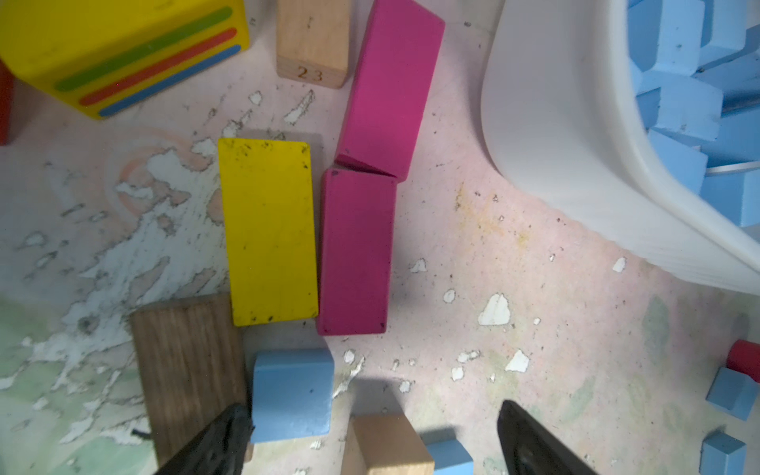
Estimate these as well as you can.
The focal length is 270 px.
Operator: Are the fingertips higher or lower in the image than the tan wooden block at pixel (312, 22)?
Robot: Lower
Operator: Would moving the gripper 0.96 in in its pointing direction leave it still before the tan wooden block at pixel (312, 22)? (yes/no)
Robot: Yes
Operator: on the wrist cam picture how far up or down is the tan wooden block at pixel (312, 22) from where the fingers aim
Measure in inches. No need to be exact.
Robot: up: 4
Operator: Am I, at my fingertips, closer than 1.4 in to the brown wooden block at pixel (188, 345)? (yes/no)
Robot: No
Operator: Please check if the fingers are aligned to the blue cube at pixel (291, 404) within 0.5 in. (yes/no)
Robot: No
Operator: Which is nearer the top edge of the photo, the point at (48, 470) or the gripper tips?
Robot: The gripper tips
